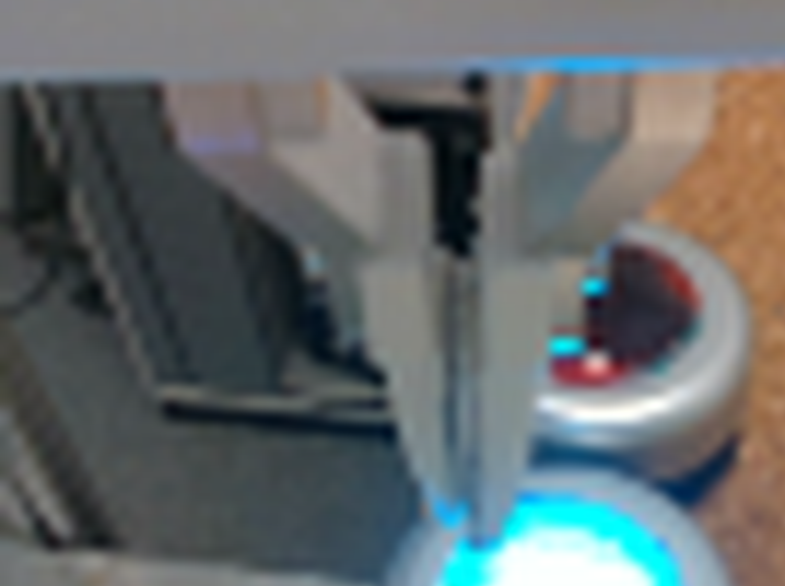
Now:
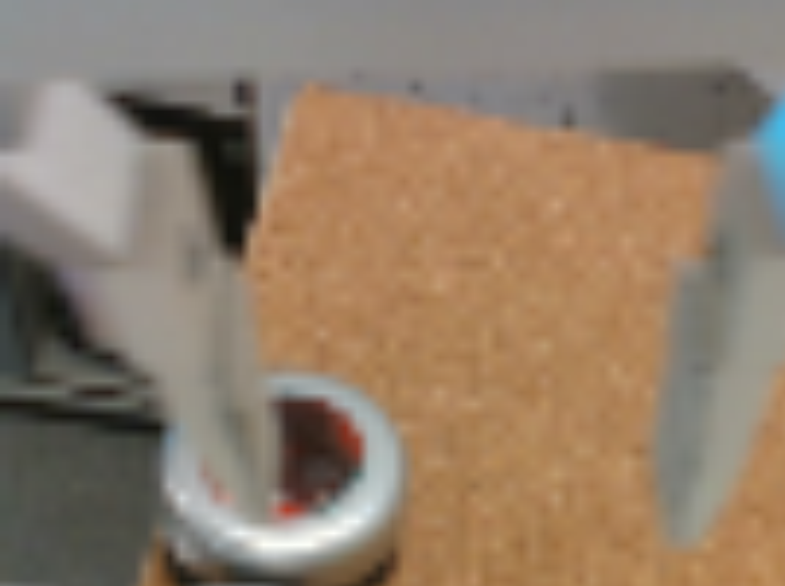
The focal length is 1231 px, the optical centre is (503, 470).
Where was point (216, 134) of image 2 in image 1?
[450, 126]
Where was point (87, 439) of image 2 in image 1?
[335, 447]
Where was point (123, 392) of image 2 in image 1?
[363, 400]
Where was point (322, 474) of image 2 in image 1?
[646, 332]
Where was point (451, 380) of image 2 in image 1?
[780, 238]
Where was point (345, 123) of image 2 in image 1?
out of view
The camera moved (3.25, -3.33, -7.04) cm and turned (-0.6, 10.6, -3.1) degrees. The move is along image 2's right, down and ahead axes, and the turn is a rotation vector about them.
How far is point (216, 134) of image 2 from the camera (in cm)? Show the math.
In image 1: (450, 126)
Lens distortion: small
Without the rotation = (450, 126) rotated by (0.6, -10.6, 3.1) degrees = (237, 95)
Shift in y = 95 - 134 = -39 px
Pixels from centre = 95 - 470 = -375 px
Depth = (focal length * move down - pixels from centre * move ahead) / shift = (1231 * (-3.33) - (-375) * (-7.04)) / (-39) = (-4099.23 - 2640) / (-39) = -6739.23 / (-39) = 172.8 cm
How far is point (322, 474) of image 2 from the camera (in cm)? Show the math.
In image 1: (646, 332)
Lens distortion: small
Without the rotation = (646, 332) rotated by (0.6, -10.6, 3.1) degrees = (425, 321)
Shift in y = 321 - 474 = -153 px
Pixels from centre = 321 - 470 = -149 px
Depth = (focal length * move down - pixels from centre * move ahead) / shift = (1231 * (-3.33) - (-149) * (-7.04)) / (-153) = (-4099.23 - 1048.96) / (-153) = -5148.19 / (-153) = 33.6 cm
